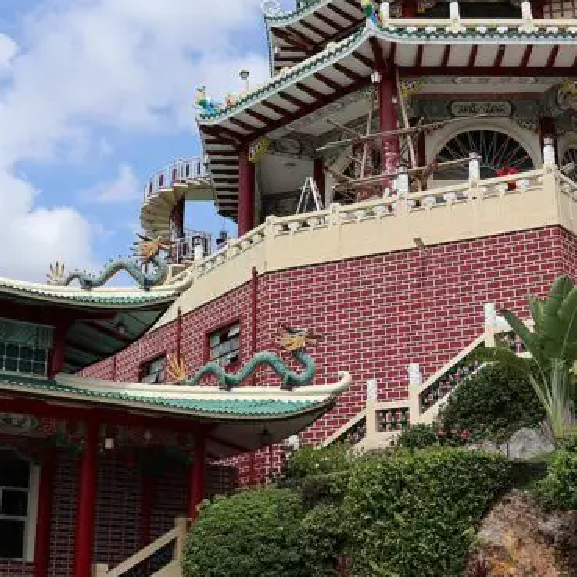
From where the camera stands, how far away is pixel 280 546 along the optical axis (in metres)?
15.4

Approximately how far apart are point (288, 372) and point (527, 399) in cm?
438

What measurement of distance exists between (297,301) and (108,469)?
23.2 ft

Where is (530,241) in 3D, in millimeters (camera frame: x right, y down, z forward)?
(5290, -1023, 21648)

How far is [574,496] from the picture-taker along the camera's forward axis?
41.6 feet

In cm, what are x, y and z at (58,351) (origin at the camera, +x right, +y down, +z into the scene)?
(-414, 113, 1773)

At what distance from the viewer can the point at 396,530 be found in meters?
14.9

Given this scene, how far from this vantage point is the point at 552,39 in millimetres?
26071

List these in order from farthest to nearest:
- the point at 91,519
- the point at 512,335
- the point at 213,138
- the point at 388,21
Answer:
the point at 213,138 > the point at 388,21 > the point at 512,335 > the point at 91,519

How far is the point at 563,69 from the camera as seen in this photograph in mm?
27372

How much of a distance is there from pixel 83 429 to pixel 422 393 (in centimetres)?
639

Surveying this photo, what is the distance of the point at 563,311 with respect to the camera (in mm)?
15039

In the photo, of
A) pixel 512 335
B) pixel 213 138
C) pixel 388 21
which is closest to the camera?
pixel 512 335

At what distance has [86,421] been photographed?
16.5 metres

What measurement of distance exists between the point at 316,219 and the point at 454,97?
7.08m

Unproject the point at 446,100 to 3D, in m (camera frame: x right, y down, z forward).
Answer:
(4.60, -5.46, 28.89)

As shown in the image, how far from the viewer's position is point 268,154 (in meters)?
31.6

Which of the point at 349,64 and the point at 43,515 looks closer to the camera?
the point at 43,515

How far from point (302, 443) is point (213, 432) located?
443 centimetres

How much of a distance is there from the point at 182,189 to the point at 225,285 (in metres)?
16.7

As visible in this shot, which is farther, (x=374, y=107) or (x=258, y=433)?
(x=374, y=107)

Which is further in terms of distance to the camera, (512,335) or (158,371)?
(158,371)

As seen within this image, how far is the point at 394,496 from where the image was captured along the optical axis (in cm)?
1515
